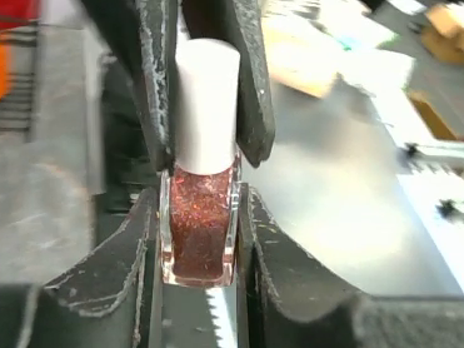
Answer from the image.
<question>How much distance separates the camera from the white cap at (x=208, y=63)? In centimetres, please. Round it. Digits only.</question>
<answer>11</answer>
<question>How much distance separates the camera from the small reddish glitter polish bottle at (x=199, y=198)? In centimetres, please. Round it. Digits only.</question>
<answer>12</answer>
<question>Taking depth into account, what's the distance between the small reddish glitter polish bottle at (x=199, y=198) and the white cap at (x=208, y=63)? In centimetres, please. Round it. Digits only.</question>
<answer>3</answer>
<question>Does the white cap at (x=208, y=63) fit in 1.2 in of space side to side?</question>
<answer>yes</answer>
